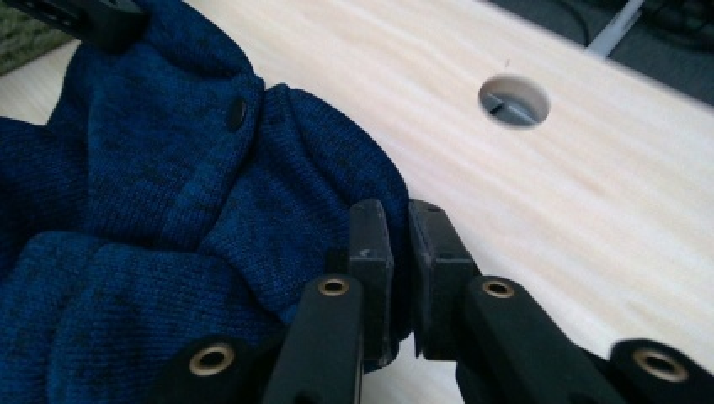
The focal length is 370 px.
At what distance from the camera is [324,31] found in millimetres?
296

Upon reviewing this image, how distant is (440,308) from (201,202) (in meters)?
0.090

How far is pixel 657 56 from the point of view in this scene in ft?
4.252

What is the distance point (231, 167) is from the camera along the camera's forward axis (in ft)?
0.435

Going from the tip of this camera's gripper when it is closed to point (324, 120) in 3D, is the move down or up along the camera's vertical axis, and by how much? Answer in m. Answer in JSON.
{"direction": "up", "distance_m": 0.035}

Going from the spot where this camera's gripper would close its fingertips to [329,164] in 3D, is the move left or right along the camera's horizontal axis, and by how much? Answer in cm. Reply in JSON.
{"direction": "left", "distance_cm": 1.8}

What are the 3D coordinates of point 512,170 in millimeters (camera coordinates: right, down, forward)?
(100, -20, 233)

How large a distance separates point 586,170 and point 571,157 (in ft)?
0.041

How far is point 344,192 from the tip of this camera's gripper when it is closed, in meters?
0.018

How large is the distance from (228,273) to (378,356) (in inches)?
2.08

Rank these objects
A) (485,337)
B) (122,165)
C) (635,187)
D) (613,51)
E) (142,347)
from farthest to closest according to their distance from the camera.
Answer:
(613,51), (635,187), (122,165), (142,347), (485,337)

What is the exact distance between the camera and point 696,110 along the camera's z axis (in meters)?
0.259

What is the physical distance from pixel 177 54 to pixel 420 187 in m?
0.146

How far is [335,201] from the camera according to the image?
0.120m

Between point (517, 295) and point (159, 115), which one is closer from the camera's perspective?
point (517, 295)

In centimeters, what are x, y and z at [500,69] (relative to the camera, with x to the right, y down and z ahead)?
(11.0, -10.0, 27.7)

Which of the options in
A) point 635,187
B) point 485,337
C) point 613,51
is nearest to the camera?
point 485,337

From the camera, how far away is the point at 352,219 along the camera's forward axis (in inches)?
3.72

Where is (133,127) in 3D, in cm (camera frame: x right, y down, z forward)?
(-8.9, -3.0, 14.5)

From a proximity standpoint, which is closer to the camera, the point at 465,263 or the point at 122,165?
the point at 465,263

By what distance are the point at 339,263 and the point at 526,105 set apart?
0.800ft

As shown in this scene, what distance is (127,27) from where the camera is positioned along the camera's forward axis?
0.451ft

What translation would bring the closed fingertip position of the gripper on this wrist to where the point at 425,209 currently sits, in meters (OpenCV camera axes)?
(0.011, -0.004, -0.005)

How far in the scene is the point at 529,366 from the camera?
5.1cm

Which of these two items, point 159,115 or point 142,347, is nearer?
point 142,347

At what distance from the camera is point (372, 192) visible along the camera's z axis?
0.117m

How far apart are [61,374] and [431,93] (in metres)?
0.248
